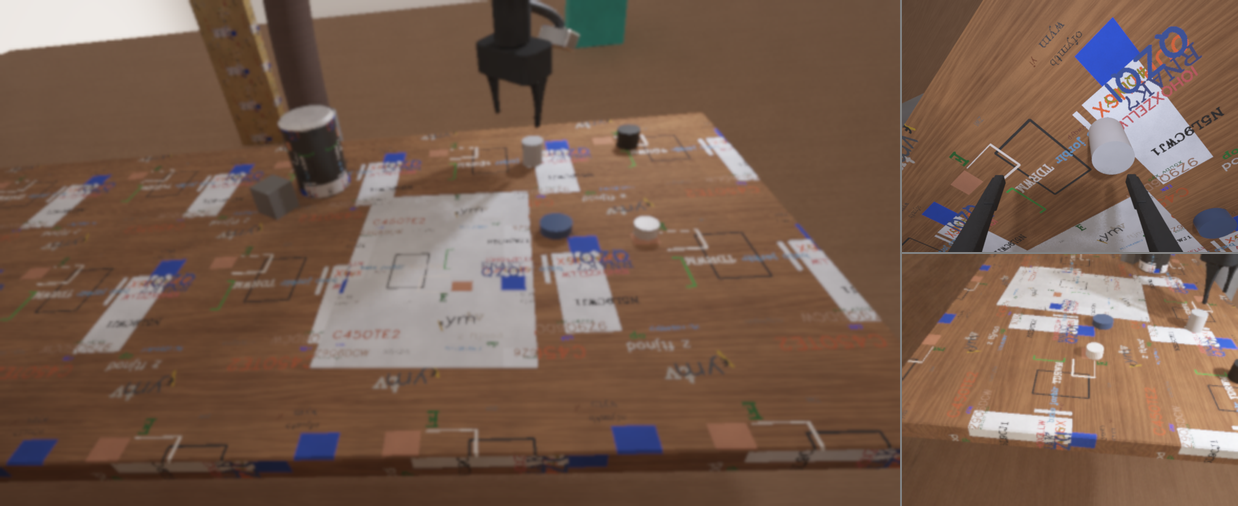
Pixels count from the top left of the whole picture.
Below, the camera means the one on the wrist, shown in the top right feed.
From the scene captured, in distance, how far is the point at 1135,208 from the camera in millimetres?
93

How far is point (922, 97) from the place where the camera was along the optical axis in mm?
144

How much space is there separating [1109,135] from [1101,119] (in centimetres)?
2.5

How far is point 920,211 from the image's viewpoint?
0.21m

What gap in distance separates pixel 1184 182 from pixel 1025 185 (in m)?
0.16

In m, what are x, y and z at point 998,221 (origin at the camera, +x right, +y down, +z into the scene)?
(-0.086, 0.114, 0.219)

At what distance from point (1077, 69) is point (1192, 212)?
20.3cm

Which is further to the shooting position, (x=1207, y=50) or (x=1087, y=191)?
(x=1087, y=191)

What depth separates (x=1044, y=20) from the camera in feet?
0.38

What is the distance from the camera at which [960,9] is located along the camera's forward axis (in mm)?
686

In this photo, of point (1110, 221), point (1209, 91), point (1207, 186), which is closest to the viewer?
point (1209, 91)

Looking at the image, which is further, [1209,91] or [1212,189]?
[1212,189]

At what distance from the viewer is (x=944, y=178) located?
0.19 metres

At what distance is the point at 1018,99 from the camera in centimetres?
14.2

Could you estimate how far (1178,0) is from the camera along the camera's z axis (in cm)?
10.9

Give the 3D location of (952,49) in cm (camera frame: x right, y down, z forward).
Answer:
(-8.1, -5.3, 12.6)
